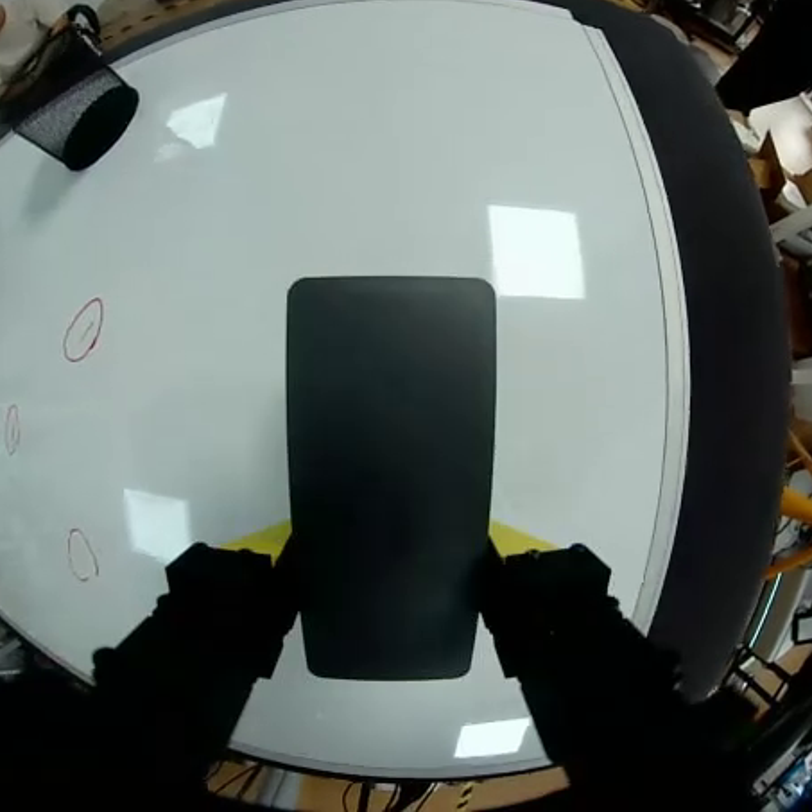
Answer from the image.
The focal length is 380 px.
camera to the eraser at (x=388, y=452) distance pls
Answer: 3.4 inches
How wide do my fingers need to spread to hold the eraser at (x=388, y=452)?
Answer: 1.9 inches
